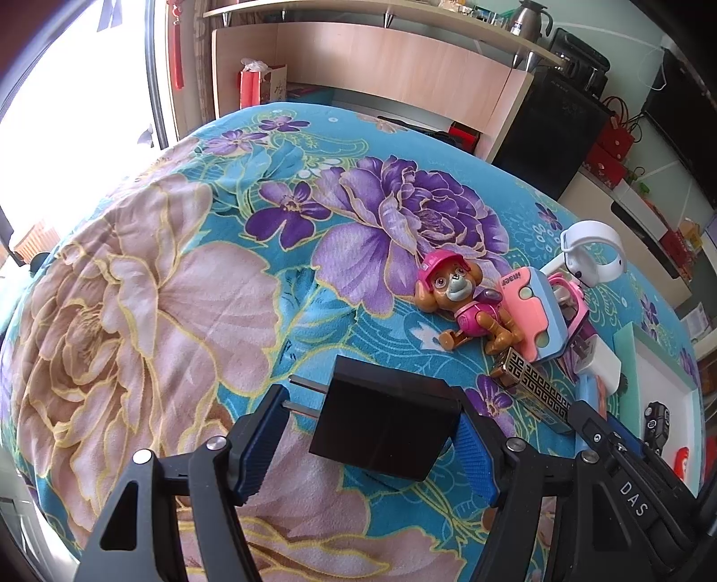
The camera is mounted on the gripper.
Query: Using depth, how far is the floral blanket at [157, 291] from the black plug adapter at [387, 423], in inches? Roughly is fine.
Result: It's about 7 inches.
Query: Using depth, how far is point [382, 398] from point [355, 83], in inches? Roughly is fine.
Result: It's about 60 inches.
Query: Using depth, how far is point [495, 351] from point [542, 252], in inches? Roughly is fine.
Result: It's about 6 inches.
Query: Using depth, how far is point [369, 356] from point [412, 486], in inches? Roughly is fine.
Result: It's about 3 inches.
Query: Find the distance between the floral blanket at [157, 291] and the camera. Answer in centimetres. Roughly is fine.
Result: Roughly 15 centimetres from the viewpoint.
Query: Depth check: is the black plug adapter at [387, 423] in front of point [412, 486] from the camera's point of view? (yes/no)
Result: yes
